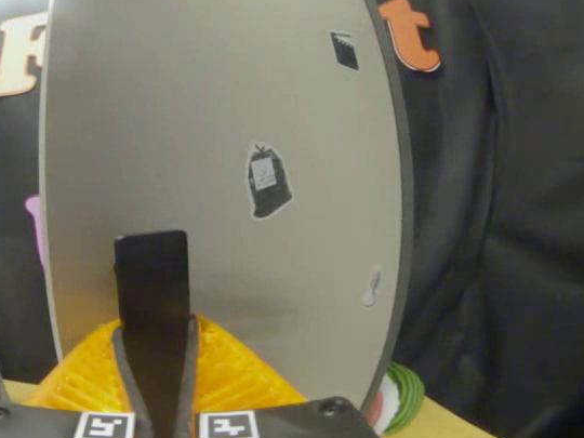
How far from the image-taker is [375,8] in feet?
0.969

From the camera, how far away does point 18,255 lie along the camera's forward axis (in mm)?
585

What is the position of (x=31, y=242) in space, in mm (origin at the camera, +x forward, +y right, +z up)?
(596, -531, -76)

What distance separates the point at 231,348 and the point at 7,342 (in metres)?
0.787

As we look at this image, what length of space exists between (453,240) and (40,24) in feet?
4.075

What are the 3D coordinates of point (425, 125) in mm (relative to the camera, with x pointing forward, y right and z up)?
(885, 377, 261)

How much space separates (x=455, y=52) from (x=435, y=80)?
0.146 meters

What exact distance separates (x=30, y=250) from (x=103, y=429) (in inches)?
28.77

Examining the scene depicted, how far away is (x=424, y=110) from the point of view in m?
0.882

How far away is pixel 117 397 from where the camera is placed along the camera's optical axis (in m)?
0.081

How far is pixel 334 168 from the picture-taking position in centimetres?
25.3

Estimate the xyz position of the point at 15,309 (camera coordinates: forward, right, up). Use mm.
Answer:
(574, -564, -257)

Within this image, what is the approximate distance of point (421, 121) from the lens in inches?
34.80

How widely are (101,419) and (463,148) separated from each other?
1014 mm

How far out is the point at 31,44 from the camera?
56.1 centimetres

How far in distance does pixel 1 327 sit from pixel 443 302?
1.119 meters

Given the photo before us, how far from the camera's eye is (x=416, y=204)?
0.899m

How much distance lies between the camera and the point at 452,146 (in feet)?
2.924
